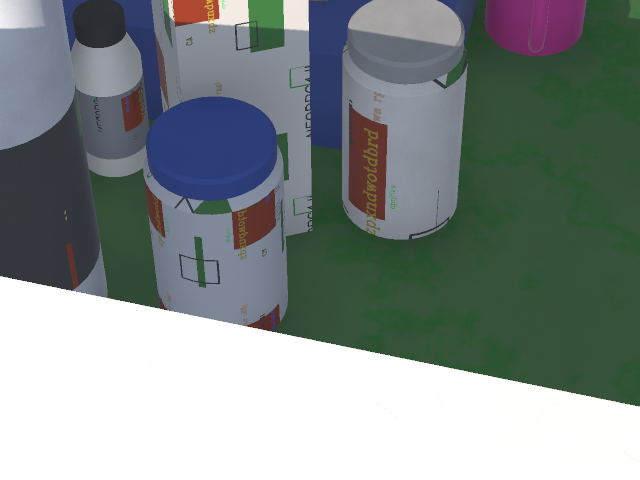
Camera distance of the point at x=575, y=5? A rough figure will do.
103 centimeters.
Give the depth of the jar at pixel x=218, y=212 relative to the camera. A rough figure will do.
79 centimeters.
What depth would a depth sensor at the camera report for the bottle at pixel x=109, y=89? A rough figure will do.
92 centimeters.
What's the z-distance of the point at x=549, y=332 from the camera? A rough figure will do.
88 centimeters.
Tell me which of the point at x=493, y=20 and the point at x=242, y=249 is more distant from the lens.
The point at x=493, y=20.
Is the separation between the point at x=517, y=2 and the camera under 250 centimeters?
Yes.
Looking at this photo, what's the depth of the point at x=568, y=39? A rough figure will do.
105 centimeters.
